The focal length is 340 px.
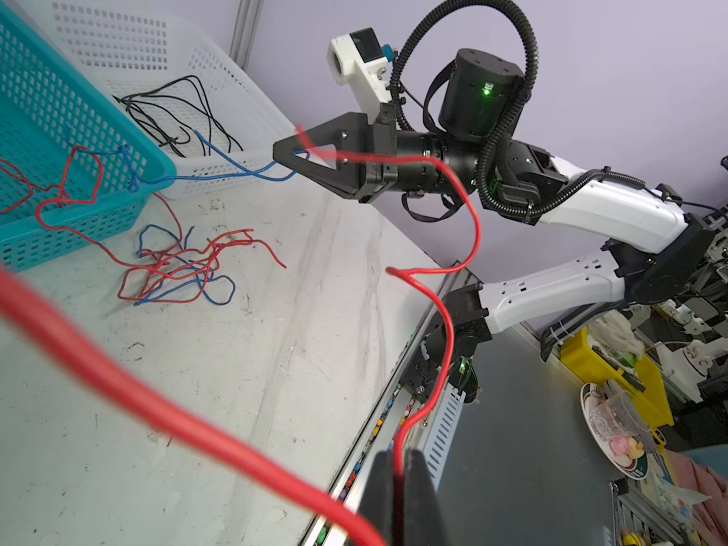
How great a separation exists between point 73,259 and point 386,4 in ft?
2.20

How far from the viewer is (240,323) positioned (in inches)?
19.23

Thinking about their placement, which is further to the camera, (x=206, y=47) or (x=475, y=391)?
(x=206, y=47)

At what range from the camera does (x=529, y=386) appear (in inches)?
27.46

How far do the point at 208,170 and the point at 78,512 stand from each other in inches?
15.39

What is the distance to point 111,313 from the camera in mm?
423

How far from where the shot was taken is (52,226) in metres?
0.34

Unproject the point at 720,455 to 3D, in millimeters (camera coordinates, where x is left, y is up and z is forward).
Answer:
(-1451, -697, 1229)

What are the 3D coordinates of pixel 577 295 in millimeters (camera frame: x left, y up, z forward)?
(-303, -30, 453)

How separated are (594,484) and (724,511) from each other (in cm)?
107.6

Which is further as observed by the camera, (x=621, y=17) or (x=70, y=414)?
(x=621, y=17)

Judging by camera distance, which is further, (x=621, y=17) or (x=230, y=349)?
(x=621, y=17)

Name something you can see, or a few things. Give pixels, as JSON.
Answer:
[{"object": "blue cable", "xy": [217, 175]}]

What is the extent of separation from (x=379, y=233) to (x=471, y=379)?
0.35 metres

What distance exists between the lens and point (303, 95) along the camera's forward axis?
86.5 centimetres

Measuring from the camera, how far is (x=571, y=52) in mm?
577

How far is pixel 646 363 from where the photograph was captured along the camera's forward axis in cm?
87.0

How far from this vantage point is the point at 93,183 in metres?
0.50
